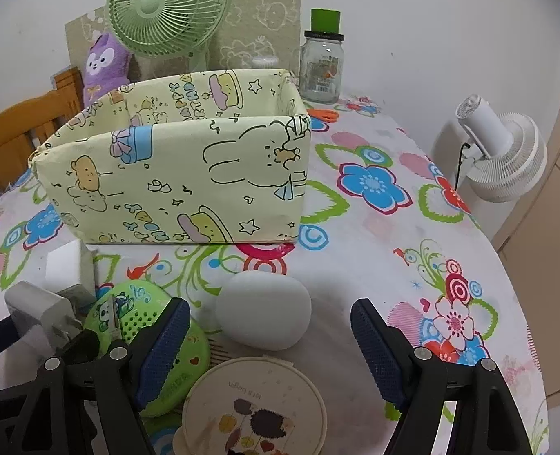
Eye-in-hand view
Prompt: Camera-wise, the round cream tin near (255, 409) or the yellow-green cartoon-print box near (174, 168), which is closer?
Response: The round cream tin

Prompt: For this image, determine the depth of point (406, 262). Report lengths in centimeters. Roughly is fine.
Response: 18cm

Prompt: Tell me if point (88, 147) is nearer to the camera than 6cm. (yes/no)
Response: No

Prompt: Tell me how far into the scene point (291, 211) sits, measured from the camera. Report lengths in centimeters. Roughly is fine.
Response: 16cm

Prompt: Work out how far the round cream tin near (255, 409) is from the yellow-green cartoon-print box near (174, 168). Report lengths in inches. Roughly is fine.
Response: 5in

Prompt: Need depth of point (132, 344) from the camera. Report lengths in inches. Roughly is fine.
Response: 3in

